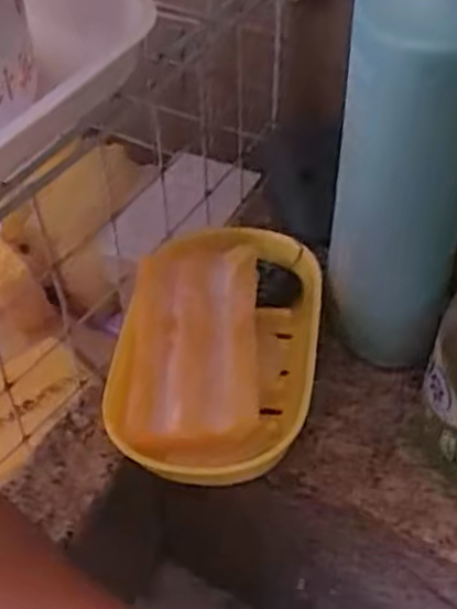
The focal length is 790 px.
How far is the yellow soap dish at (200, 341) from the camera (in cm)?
38.8
